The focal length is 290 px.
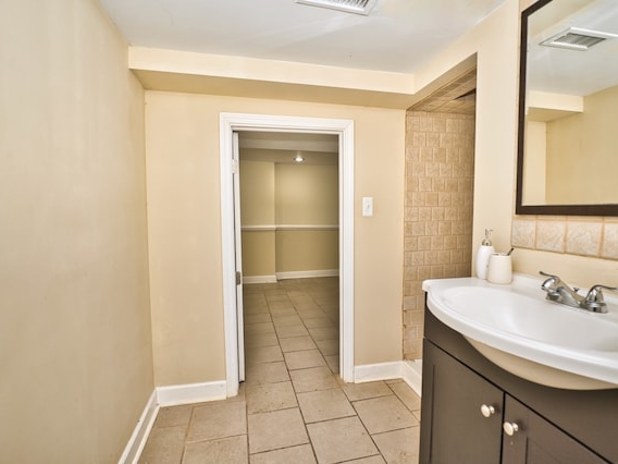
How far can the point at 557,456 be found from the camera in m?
0.68

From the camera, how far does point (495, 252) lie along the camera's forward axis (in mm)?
1315

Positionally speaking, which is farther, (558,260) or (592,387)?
(558,260)

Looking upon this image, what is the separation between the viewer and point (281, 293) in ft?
15.7

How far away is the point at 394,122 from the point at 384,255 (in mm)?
1017

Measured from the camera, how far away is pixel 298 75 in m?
1.80

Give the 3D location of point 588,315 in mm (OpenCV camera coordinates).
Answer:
(795, 236, 811)

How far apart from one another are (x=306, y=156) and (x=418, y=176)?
11.2 ft

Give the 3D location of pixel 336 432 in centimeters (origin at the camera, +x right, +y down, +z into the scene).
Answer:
(17, 119, 174)

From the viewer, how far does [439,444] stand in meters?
1.12

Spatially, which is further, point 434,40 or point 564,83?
point 434,40

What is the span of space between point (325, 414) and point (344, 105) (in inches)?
83.7

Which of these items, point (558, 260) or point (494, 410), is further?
point (558, 260)

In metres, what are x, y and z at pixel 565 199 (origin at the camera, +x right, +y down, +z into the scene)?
(0.92, -0.12, 1.03)

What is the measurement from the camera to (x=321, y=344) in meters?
2.90

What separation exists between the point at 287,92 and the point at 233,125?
17.0 inches

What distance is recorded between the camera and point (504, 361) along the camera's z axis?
2.43 ft

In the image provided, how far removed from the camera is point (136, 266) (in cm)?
173

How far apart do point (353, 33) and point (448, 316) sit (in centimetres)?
143

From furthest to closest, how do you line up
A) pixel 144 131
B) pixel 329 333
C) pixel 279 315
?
pixel 279 315, pixel 329 333, pixel 144 131

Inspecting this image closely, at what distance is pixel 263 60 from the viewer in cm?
176

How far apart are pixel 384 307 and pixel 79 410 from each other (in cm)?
186

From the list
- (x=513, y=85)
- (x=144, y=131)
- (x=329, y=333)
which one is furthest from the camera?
(x=329, y=333)
